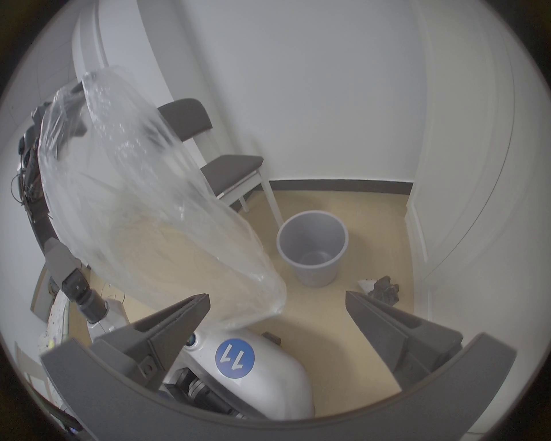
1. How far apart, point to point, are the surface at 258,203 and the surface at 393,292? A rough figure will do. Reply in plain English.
In the real scene, the surface at 258,203 and the surface at 393,292 are separated by 38 in, point to point.
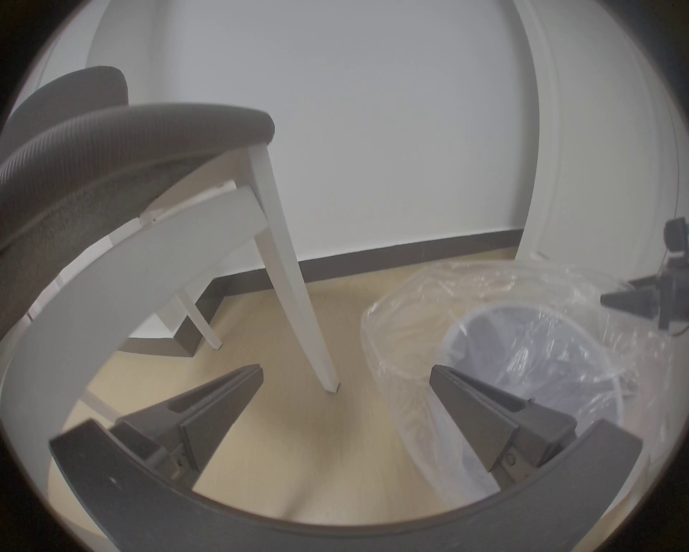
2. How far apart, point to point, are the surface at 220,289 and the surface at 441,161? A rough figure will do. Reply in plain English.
In the real scene, the surface at 220,289 and the surface at 441,161 are separated by 36 in, point to point.
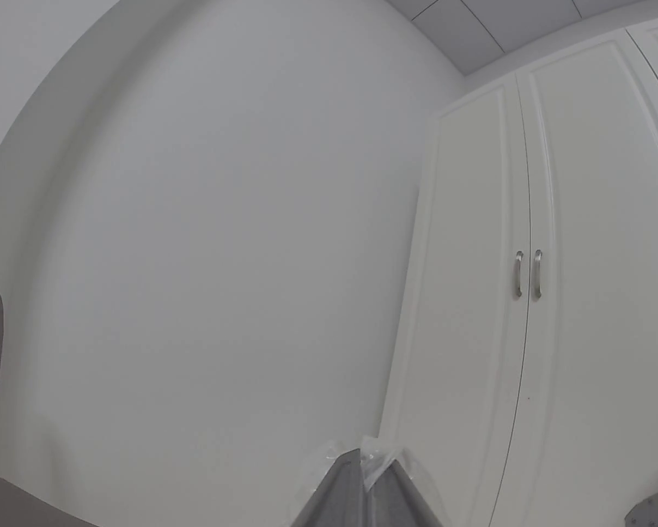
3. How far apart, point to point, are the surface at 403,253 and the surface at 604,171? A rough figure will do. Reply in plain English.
In the real scene, the surface at 403,253 and the surface at 604,171 are separated by 31 in, point to point.
